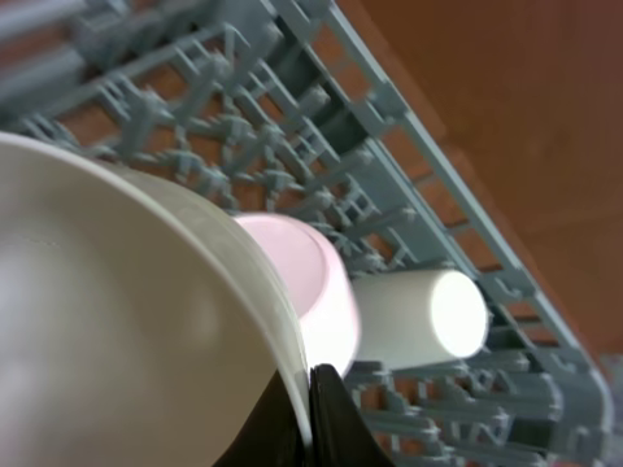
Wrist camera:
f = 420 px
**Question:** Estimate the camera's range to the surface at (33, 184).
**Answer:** 0.105 m

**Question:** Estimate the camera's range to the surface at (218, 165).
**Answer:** 0.324 m

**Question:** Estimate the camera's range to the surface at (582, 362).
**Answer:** 0.367 m

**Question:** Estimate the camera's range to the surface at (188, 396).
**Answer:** 0.129 m

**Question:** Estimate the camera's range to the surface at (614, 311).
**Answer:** 0.513 m

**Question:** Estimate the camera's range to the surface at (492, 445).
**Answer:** 0.347 m

